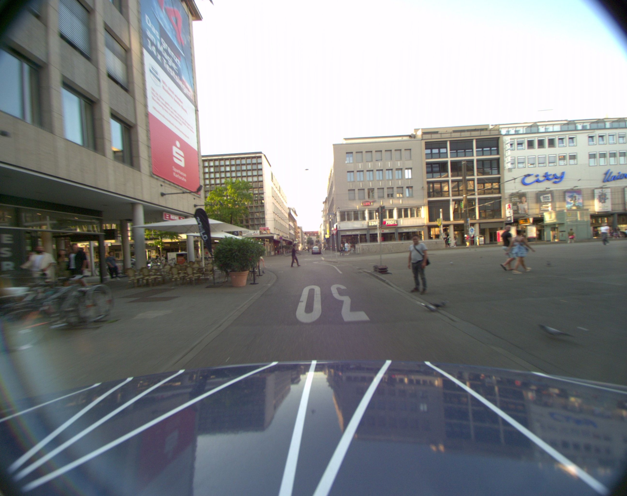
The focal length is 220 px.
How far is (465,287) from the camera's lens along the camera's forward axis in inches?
276

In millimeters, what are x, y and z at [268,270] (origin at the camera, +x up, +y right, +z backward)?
(-1435, -3388, -16046)

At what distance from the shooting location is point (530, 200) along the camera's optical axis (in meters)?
37.5

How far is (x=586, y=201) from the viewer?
123 ft

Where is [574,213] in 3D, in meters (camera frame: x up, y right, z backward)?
(5.28, 36.74, -31.10)

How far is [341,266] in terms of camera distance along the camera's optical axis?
1545 centimetres

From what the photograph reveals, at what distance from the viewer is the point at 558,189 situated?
37.5 metres

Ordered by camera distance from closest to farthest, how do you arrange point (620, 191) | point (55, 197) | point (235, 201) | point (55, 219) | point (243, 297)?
point (243, 297)
point (55, 197)
point (55, 219)
point (235, 201)
point (620, 191)

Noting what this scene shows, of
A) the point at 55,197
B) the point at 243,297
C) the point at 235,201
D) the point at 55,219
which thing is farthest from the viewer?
the point at 235,201

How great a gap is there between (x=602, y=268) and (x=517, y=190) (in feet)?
130

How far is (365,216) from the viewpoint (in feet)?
125

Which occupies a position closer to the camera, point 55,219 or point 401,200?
point 55,219

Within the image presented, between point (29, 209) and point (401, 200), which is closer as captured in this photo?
point (29, 209)

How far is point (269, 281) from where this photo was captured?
10.8 meters

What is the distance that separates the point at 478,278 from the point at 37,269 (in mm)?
15863

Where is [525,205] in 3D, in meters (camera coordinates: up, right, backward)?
(7.61, 35.69, -37.35)

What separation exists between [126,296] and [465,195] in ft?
129

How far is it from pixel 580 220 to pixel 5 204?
179ft

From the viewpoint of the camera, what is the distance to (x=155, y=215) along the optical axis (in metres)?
13.2

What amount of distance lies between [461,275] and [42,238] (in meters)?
18.7

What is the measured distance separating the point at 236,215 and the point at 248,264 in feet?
85.3

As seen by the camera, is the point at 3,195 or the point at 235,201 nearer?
the point at 3,195

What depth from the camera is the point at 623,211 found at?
37.5 meters
